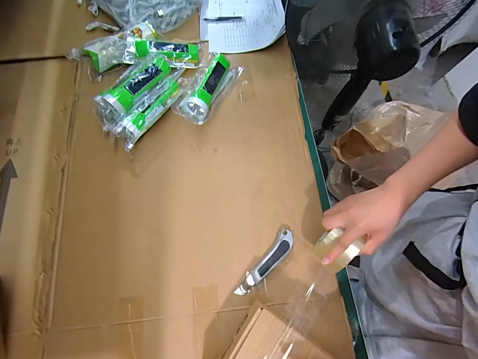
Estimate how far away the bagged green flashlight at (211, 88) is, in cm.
58.4
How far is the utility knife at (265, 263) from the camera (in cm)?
47.8
